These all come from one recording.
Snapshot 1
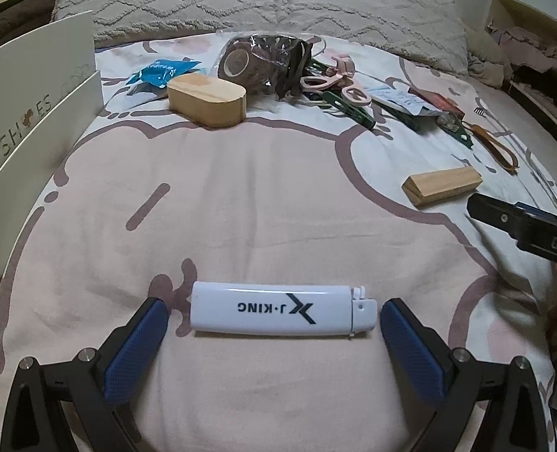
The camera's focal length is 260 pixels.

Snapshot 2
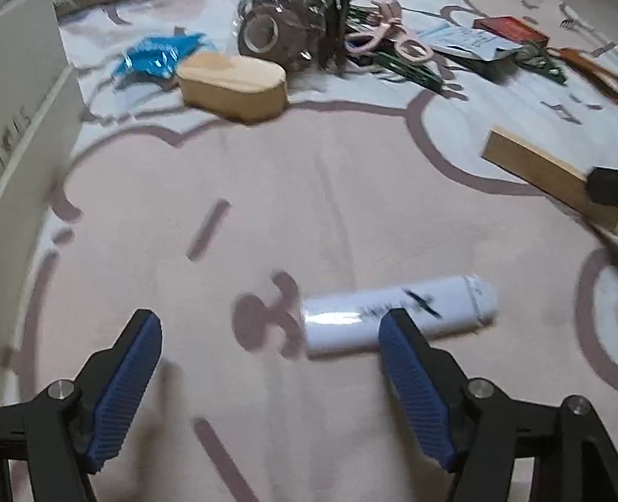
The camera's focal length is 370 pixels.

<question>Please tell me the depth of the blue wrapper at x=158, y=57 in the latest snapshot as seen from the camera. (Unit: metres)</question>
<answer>The blue wrapper at x=158, y=57 in the latest snapshot sits about 0.243m away.</answer>
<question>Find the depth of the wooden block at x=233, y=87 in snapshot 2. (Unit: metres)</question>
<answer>Maybe 0.206m.</answer>
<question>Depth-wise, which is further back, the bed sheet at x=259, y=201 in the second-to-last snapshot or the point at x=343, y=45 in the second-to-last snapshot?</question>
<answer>The more distant is the point at x=343, y=45 in the second-to-last snapshot.</answer>
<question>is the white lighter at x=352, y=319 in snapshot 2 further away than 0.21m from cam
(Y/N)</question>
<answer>N</answer>
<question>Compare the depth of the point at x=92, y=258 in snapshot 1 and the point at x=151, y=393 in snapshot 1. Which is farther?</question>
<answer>The point at x=92, y=258 in snapshot 1, it's more distant.</answer>
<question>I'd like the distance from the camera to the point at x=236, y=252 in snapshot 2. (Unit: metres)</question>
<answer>The depth is 0.157m.</answer>
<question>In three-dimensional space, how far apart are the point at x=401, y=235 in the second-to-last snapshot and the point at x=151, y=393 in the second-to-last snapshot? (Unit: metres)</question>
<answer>Around 0.141m, point to point.</answer>
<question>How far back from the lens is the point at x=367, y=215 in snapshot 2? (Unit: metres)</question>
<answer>Roughly 0.167m.</answer>
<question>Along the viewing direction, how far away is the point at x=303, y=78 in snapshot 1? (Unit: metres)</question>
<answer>Looks like 0.216m.</answer>
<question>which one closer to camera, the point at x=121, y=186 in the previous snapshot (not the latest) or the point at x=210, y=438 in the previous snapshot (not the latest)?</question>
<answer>It looks like the point at x=210, y=438 in the previous snapshot (not the latest) is nearer.</answer>
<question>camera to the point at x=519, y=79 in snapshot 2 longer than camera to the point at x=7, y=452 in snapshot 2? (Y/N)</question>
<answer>Y</answer>
